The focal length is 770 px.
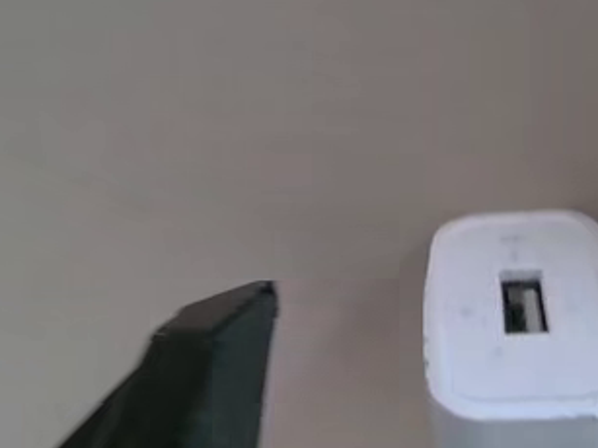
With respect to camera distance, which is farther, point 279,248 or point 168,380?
point 279,248

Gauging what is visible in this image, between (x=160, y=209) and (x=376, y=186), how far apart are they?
0.033m

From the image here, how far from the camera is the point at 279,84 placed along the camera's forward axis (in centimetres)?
10.4

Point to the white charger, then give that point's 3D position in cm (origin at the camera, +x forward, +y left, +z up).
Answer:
(534, 404), at (7.9, -2.5, -1.9)

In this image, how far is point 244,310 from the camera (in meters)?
0.098

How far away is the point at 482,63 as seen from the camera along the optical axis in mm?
97

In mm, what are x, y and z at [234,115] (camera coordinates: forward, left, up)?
(108, 9, 15)

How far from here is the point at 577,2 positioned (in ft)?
0.298

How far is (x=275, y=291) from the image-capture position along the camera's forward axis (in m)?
0.109

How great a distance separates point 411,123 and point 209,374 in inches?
1.76

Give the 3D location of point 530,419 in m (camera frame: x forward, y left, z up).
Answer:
(0.078, -0.024, -0.021)

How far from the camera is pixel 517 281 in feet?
0.315

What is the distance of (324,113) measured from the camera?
10.5 cm

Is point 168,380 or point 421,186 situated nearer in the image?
point 168,380

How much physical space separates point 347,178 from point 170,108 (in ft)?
0.086

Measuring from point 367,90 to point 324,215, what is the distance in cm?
2.0

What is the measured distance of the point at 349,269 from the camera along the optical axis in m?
0.117
